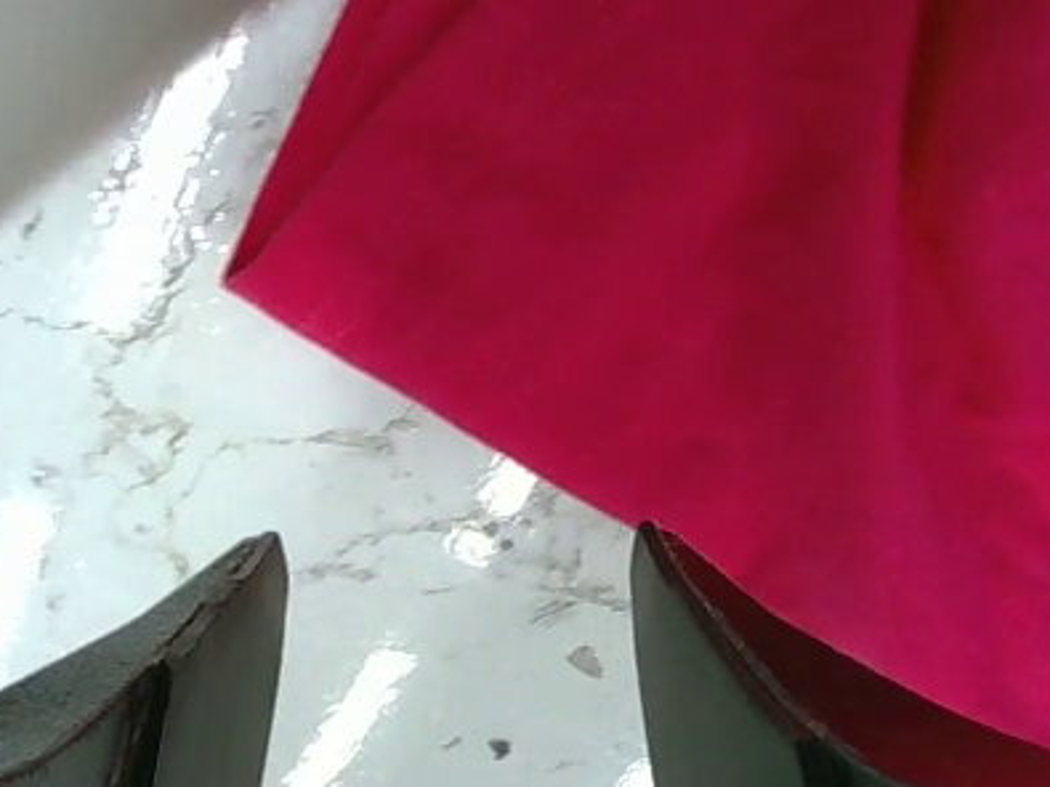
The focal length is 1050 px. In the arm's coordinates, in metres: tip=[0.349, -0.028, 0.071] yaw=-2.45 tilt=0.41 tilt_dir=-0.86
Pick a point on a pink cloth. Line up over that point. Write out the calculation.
Pink cloth: pixel (801, 160)
Spot straight below the gripper: (458, 385)
Offset right in the image: about 0.060 m
Offset up in the image: about 0.044 m
Image right, in the arm's axes = (cos(yaw), sin(yaw)) = (cos(-2.45), sin(-2.45)) = (-0.770, -0.638)
Image up, in the arm's axes = (-sin(yaw), cos(yaw)) = (0.638, -0.770)
Move = offset right * image right + offset up * image up = 0.060 * (-0.770, -0.638) + 0.044 * (0.638, -0.770) = (-0.018, -0.072) m
Target = tip + move = (0.349, -0.028) + (-0.018, -0.072) = (0.331, -0.100) m
Distance to move = sqrt((-0.018)^2 + (-0.072)^2) = 0.074 m
Lined up before moving (within 0.02 m)? 0.074 >= 0.02, so no
